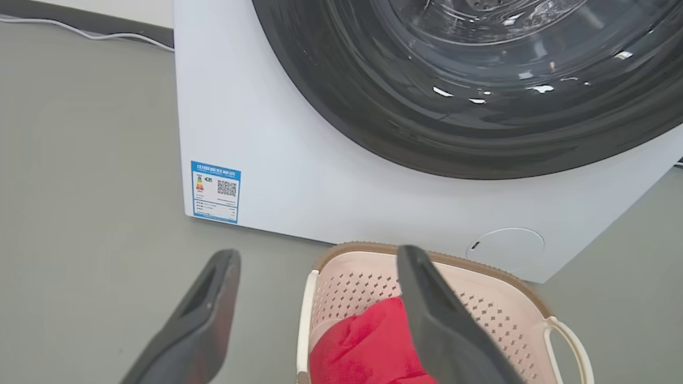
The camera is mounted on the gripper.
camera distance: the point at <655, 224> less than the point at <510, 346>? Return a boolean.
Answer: False
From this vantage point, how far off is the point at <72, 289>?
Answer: 495 millimetres.
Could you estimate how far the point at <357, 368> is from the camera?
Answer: 430 millimetres.
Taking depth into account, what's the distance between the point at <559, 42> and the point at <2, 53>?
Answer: 1052 millimetres.
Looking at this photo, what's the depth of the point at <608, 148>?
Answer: 426 millimetres.
